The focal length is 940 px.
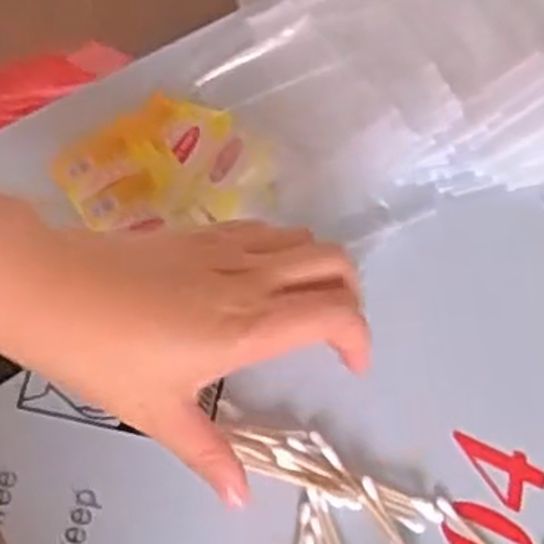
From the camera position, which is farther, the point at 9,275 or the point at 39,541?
the point at 39,541

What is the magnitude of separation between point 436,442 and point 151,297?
0.519 ft

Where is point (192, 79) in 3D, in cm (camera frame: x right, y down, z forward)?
(-4.1, -10.0, 50.1)

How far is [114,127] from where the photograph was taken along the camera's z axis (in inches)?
19.04

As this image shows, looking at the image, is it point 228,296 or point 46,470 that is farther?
point 46,470

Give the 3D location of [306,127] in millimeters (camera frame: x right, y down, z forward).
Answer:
(18, -72, 479)

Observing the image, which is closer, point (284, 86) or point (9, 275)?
point (9, 275)

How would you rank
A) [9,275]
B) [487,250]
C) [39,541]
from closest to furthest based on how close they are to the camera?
[9,275] → [39,541] → [487,250]

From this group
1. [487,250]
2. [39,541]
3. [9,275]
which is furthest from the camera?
[487,250]

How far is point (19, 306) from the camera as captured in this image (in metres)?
0.348

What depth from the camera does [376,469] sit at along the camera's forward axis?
1.392 ft

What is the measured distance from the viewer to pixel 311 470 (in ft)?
1.358

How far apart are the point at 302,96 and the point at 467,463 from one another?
201mm

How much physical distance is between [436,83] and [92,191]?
0.600 feet

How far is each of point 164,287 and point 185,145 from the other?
0.136 metres

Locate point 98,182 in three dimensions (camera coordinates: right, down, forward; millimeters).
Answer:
(-86, -44, 470)

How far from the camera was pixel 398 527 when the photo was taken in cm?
41.1

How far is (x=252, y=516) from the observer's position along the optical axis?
414mm

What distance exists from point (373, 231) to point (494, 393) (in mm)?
99

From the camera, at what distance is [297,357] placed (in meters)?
0.444

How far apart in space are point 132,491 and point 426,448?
13.6cm

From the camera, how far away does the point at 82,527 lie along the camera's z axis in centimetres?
41.1

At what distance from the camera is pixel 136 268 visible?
1.188 feet
